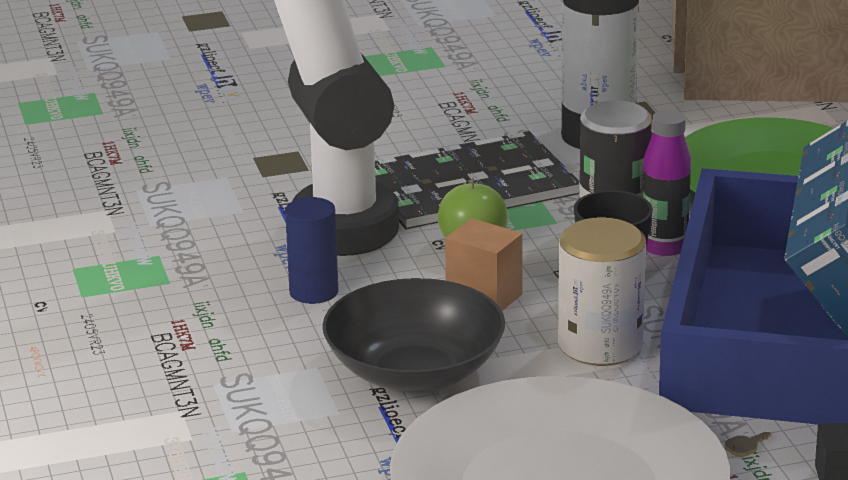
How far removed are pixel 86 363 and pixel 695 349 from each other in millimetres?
531

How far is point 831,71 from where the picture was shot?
2.513 metres

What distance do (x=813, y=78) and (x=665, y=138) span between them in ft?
1.243

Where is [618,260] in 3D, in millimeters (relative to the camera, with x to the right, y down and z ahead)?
(164, 17, 2027)

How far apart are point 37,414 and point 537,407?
0.421m

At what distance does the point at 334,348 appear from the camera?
202.5 centimetres

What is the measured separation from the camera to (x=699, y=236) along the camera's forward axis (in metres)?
2.124

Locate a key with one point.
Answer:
(745,444)

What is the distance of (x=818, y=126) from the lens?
7.993ft

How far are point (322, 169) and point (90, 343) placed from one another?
0.279 metres

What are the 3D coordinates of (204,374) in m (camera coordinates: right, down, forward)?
(-0.190, 0.116, 2.079)

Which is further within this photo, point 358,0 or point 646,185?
point 358,0

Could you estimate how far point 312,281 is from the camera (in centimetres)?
217.0

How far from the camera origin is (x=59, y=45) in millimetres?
2693

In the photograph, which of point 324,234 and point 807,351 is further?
point 324,234

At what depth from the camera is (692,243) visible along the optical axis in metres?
2.113

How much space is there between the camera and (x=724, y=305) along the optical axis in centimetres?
216.0

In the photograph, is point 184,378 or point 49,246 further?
point 49,246

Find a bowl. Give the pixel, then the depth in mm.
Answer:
(414,332), 2118 mm
